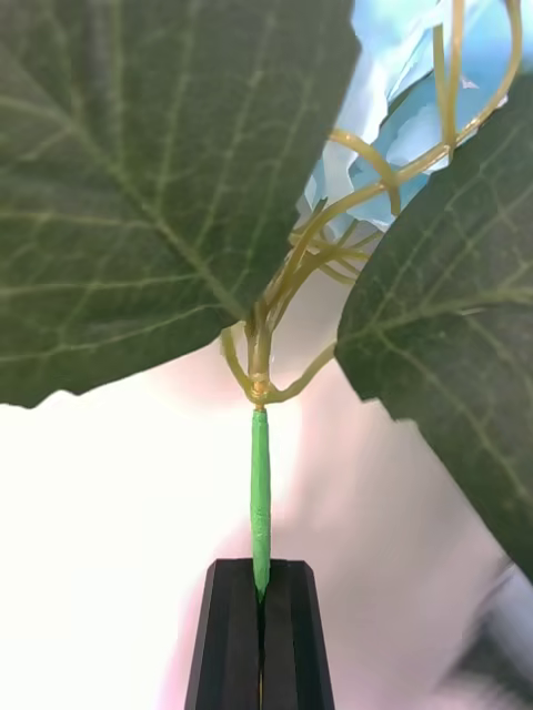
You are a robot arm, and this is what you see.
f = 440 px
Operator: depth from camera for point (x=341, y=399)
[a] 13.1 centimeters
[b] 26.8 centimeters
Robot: a
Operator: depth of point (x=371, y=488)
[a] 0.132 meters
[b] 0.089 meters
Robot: a
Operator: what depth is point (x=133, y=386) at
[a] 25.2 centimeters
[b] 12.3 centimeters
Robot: b
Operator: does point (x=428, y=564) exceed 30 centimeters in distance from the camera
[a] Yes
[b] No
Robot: b
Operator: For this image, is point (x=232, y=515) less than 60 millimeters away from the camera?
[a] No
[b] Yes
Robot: a
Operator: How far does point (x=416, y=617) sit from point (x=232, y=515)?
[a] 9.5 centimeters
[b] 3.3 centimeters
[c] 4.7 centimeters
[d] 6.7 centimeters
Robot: d
